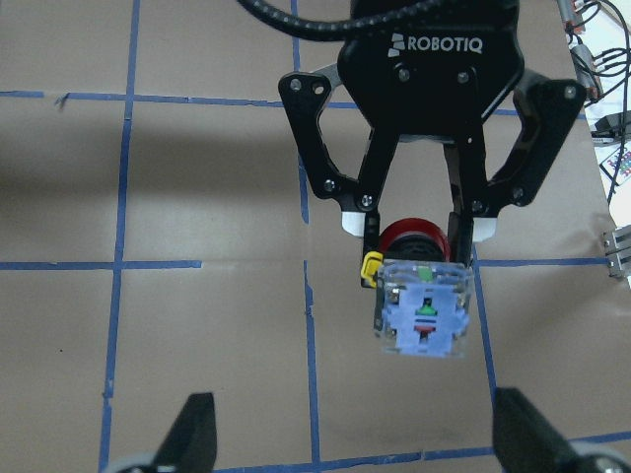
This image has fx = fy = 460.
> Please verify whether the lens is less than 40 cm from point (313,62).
Nope.
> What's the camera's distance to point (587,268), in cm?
Approximately 67.1 cm.
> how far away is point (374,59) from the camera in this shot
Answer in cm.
Approximately 20.3 cm.
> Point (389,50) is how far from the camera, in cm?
Approximately 20.2 cm.
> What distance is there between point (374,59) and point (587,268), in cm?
Approximately 60.9 cm.
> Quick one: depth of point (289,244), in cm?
Approximately 61.3 cm.
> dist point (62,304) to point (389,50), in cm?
Approximately 51.7 cm.
